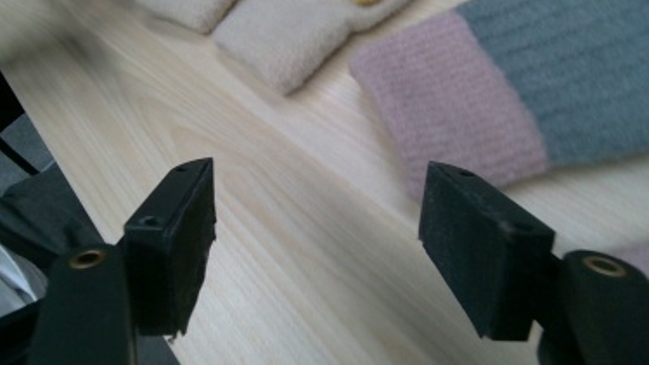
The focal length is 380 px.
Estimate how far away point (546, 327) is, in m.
0.06
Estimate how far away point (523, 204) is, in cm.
14.1
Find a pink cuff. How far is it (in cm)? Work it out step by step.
Pixel: (461, 97)
Opposite edges: (393, 137), (508, 83)
Span in pixels = √((508 − 393)² + (137 − 83)²) = 127 px
Actual span ≈ 5.0 cm
Depth = focal length × actual span ÷ span in pixels = 380 × 5.0 ÷ 127 = 15.0 cm
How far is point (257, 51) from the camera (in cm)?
21.7
